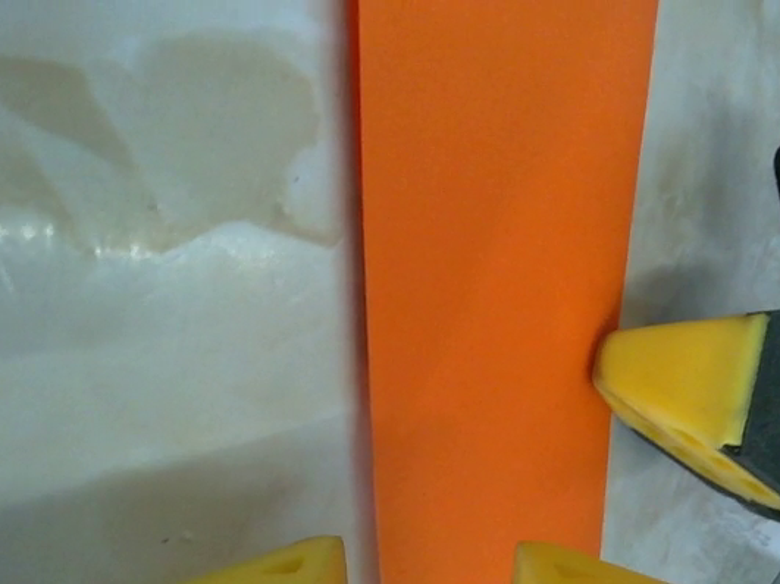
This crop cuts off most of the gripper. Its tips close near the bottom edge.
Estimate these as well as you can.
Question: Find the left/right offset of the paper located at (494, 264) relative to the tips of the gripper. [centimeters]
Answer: Estimate: 1.3cm to the right.

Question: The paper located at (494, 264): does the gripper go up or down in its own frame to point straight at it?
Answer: You'd move up.

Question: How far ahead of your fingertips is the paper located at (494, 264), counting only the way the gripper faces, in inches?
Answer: That'd be 1.9in.

